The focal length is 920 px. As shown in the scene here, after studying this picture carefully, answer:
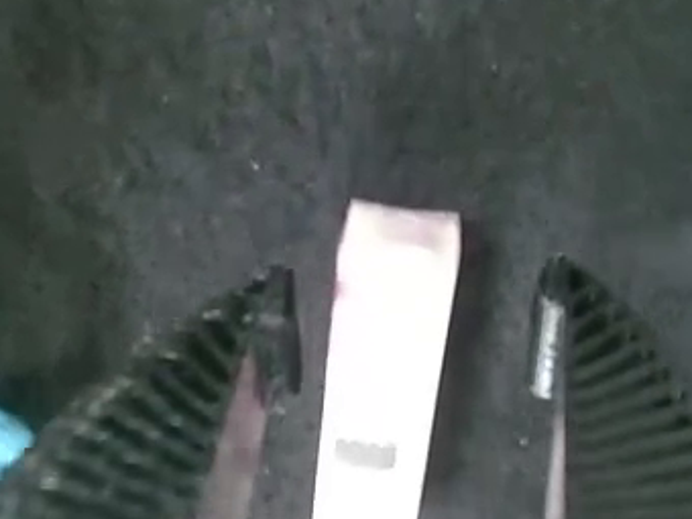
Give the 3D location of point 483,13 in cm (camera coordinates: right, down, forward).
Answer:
(1.8, -3.2, 11.8)

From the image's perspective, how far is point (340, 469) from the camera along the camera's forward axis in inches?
5.44

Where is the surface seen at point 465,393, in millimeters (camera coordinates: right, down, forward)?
(19, 22, 150)

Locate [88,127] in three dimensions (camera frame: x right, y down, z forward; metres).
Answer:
(-0.037, -0.019, 0.131)

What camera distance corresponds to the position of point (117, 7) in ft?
0.399

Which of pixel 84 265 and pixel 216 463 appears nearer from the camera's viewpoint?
pixel 216 463

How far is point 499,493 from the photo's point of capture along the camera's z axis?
0.160 m

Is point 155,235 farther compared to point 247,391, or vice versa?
point 155,235

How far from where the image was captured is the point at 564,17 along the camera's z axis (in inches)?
4.63

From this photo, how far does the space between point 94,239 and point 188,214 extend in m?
0.015

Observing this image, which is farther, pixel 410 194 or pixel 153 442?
pixel 410 194

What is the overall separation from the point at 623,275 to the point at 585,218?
1.2 cm

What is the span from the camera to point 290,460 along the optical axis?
6.30 inches

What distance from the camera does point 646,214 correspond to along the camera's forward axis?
13.1 centimetres

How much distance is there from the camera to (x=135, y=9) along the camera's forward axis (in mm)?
122

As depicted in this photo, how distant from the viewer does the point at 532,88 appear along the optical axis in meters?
0.123

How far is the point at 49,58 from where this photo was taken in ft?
0.414

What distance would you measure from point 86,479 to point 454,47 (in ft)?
0.227

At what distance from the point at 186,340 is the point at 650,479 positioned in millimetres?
55

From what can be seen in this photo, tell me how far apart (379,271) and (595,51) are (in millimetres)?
41

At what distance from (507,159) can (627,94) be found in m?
0.018
